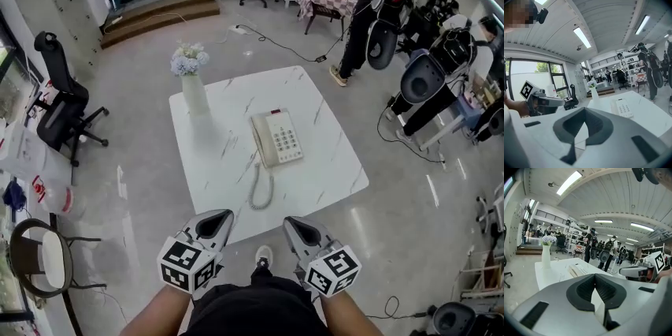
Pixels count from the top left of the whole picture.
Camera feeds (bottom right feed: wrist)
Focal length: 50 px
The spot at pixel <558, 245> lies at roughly 2.72 m from the camera.
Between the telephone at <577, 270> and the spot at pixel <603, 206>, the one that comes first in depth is the telephone at <577, 270>.
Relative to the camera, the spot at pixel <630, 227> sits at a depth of 2.42 m.
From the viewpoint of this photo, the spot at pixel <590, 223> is 4.22 m away.
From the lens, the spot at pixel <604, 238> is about 4.61 m away.
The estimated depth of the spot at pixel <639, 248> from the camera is 3.44 m.
